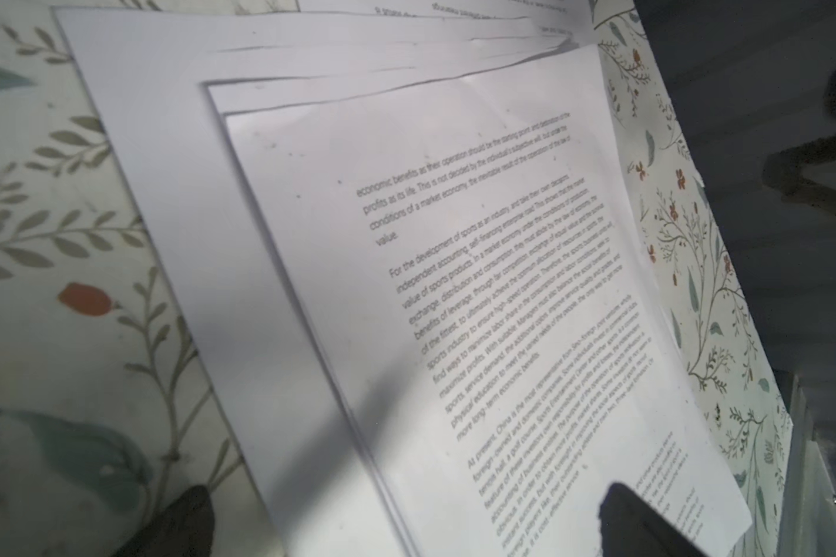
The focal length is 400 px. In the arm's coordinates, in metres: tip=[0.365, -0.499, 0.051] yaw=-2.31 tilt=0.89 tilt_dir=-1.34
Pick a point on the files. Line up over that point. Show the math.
Files: at (450, 295)
Going straight down, the gripper lands at: (343, 483)
Gap right in the picture ≈ 0.042 m
Gap up in the picture ≈ 0.058 m
Picture right, in the arm's axes = (cos(yaw), sin(yaw)) = (cos(-2.31), sin(-2.31)) = (-0.674, -0.739)
Picture up, in the arm's axes = (-sin(yaw), cos(yaw)) = (0.739, -0.674)
Move = gap right * picture right + gap up * picture up = 0.042 * (-0.674, -0.739) + 0.058 * (0.739, -0.674) = (0.015, -0.070) m
New position = tip + move = (0.365, -0.499) + (0.015, -0.070) = (0.380, -0.569) m
Length of the move = sqrt(0.015^2 + (-0.070)^2) = 0.072 m
Lined up to begin with (within 0.02 m)? 0.072 >= 0.02, so no
